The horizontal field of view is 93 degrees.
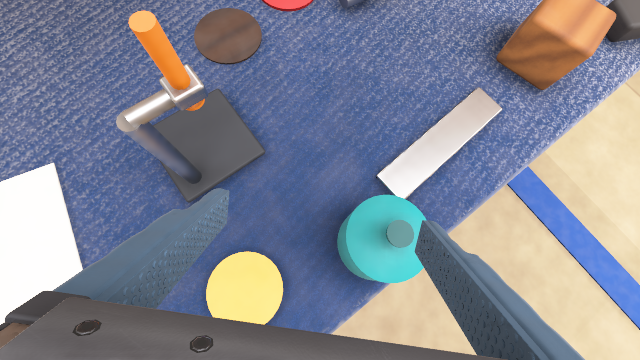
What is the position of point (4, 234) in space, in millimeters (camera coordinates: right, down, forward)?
(-376, 65, 365)

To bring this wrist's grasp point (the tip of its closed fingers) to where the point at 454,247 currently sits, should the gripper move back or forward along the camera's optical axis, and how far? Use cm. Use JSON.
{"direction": "back", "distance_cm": 4.2}

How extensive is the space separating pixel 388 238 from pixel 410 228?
24 mm

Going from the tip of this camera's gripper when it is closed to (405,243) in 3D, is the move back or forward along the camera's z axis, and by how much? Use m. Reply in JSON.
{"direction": "forward", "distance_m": 0.078}

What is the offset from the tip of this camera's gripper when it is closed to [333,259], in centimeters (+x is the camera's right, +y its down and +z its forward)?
(1.4, 7.2, 17.9)

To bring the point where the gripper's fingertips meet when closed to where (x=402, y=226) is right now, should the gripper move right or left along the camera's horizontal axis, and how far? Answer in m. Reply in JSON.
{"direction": "right", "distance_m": 0.075}

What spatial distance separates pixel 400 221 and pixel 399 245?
2.2 cm

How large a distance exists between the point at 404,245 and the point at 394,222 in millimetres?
23

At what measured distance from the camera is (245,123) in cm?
42.8

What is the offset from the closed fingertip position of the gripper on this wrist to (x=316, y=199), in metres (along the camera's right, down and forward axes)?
(-0.007, -0.002, 0.199)

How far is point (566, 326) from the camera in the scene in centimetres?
113.4

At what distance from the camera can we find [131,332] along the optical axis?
0.065 meters

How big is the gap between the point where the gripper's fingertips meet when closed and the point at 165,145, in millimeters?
179

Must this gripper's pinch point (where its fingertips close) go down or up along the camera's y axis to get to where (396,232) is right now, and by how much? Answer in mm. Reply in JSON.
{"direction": "down", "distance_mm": 21}

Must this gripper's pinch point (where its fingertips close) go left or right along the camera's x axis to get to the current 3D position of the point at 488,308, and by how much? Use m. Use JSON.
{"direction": "right", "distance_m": 0.063}

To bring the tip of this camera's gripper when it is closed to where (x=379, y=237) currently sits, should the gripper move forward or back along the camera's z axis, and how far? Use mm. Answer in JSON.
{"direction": "forward", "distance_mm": 100}

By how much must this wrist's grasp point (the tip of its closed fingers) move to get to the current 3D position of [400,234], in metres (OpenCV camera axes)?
(0.073, 0.023, 0.080)

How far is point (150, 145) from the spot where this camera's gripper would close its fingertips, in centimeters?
17.5

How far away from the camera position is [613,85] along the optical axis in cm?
49.0

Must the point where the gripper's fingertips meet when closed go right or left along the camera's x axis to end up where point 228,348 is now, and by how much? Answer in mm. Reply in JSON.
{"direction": "left", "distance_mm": 22}
